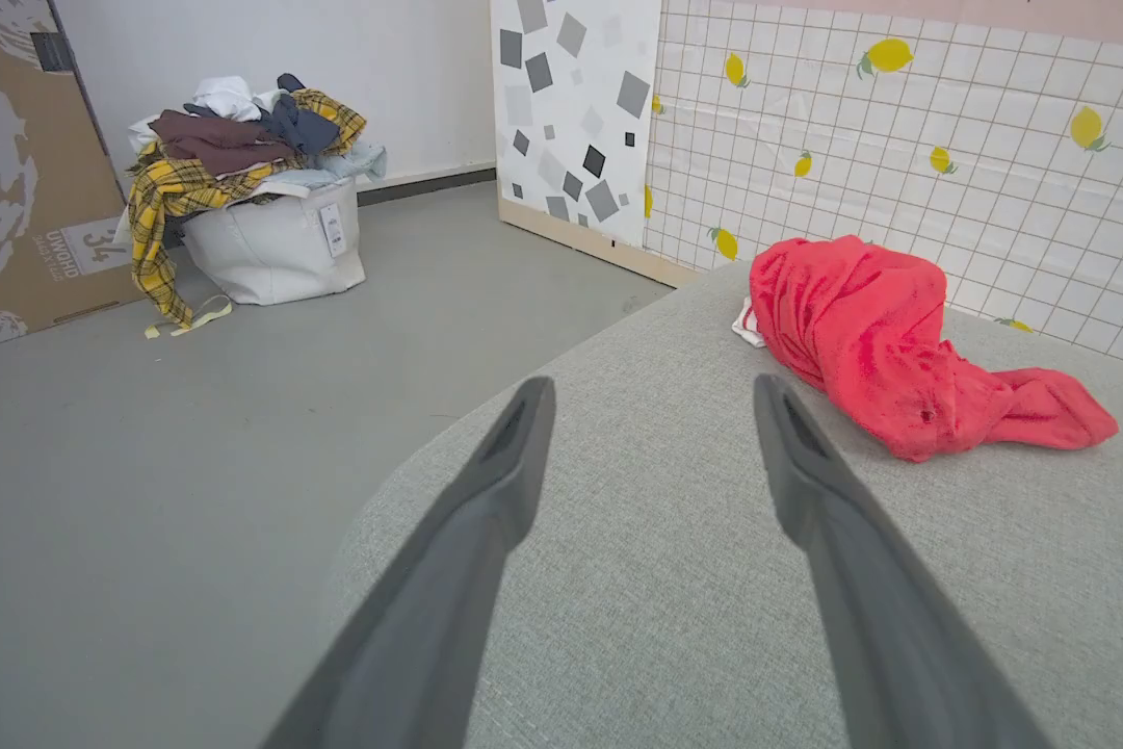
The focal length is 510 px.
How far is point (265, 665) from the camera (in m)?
0.55
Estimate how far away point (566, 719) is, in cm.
18.5
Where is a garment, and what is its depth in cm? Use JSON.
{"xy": [231, 144], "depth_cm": 94.6}
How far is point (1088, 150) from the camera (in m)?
0.73
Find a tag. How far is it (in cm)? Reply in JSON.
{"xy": [332, 225], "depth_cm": 113.0}
